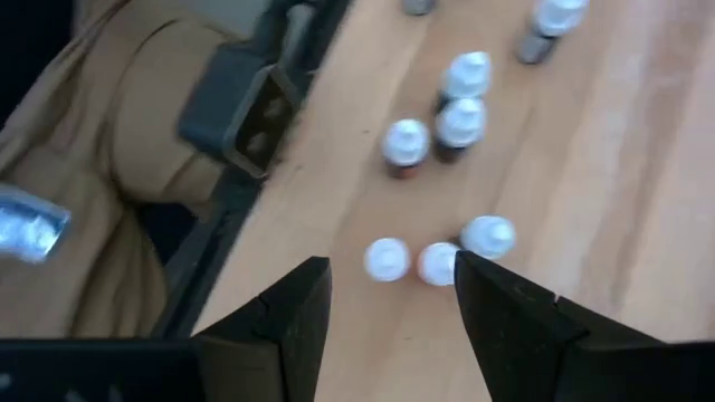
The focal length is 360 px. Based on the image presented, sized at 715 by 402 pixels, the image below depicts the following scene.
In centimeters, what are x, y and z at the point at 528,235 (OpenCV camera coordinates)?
(8.3, 1.5, 17.8)

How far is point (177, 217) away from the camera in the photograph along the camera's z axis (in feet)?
1.580

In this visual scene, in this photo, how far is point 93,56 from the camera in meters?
0.387

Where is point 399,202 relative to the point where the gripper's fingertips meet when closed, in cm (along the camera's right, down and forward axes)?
(1.0, -1.9, 7.5)

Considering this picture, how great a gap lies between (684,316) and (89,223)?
1.677 ft

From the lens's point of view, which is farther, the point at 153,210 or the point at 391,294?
the point at 153,210

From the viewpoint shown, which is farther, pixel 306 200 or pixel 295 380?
pixel 306 200

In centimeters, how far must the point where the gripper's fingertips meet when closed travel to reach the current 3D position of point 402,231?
7.3

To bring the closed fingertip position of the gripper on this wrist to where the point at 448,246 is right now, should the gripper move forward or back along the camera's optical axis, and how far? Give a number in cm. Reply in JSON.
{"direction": "forward", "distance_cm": 3.3}

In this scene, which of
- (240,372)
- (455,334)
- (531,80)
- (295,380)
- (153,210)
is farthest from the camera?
(153,210)

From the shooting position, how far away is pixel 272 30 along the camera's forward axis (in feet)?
0.539

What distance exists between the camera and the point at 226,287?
7.14 inches

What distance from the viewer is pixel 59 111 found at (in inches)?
15.11

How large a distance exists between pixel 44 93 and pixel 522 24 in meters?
0.444

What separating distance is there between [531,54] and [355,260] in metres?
0.140

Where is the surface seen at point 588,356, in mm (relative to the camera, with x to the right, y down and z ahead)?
(34, 23, 54)

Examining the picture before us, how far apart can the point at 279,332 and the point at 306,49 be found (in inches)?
7.07

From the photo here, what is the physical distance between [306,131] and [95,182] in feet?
1.144

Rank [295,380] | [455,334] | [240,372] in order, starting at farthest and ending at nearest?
[455,334]
[295,380]
[240,372]

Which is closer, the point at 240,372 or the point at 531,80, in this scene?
the point at 240,372

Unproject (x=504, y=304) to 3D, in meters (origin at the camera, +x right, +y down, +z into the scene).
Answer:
(0.031, 0.022, 0.078)

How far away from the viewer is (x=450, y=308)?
173 mm

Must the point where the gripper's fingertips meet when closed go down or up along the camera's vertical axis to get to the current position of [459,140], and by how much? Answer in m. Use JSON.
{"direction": "up", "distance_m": 0.046}

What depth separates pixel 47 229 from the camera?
38.7 cm

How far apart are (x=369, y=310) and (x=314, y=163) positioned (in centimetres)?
7.9

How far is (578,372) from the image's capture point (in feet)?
0.185

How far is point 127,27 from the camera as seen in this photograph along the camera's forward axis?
396 millimetres
